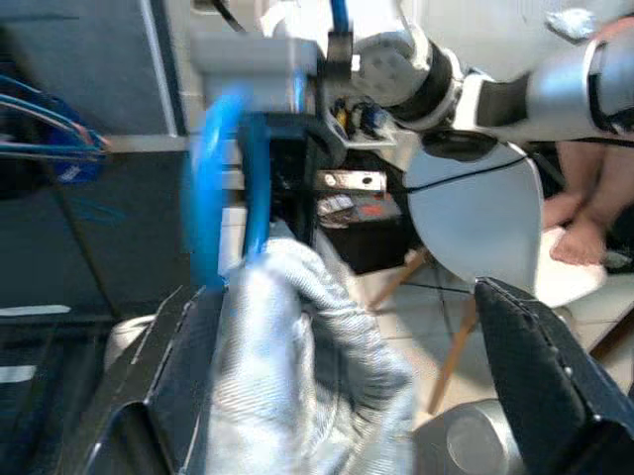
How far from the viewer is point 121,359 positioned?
0.250ft

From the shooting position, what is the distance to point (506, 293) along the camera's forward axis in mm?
98

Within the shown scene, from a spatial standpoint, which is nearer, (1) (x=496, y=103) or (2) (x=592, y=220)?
(1) (x=496, y=103)

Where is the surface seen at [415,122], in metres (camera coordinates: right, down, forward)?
(0.080, -0.098, 0.336)

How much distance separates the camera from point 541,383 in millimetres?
79

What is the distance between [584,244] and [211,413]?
108.6 centimetres

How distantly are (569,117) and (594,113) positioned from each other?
0.054 feet

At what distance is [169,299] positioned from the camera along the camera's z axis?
93 millimetres

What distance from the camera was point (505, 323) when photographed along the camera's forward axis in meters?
0.10

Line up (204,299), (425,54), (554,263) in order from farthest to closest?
(554,263)
(425,54)
(204,299)

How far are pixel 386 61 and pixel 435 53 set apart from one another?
0.06 meters

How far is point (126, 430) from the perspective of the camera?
65 millimetres

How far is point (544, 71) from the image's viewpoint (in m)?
0.29

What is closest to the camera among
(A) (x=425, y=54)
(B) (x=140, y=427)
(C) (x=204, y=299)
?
(B) (x=140, y=427)

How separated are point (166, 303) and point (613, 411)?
0.09m

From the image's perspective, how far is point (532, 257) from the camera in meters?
0.77

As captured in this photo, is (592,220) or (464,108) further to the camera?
(592,220)

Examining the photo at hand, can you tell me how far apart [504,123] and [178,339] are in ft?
1.05

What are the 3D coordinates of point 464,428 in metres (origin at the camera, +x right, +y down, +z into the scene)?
(0.148, 0.196, 0.411)

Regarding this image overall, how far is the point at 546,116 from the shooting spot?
0.29 m

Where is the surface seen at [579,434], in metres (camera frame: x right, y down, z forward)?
(0.045, 0.034, 0.069)

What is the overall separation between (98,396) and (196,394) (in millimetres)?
21

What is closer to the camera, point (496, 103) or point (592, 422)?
point (592, 422)
